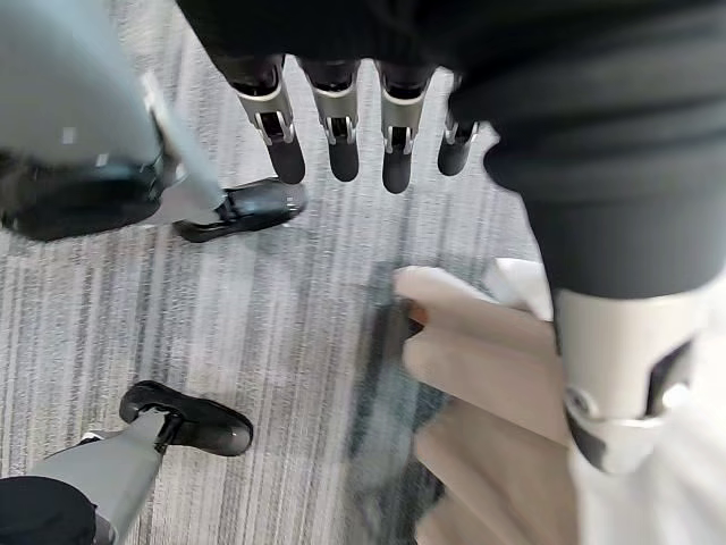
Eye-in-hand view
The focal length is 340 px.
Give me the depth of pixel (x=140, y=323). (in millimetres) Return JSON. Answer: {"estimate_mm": 549}
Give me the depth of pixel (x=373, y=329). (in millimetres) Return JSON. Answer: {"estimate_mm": 608}
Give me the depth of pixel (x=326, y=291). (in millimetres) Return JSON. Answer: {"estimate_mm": 593}
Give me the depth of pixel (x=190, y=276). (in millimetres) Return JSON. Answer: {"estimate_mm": 558}
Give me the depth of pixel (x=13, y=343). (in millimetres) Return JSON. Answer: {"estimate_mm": 520}
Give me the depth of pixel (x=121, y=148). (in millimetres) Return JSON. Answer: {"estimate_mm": 184}
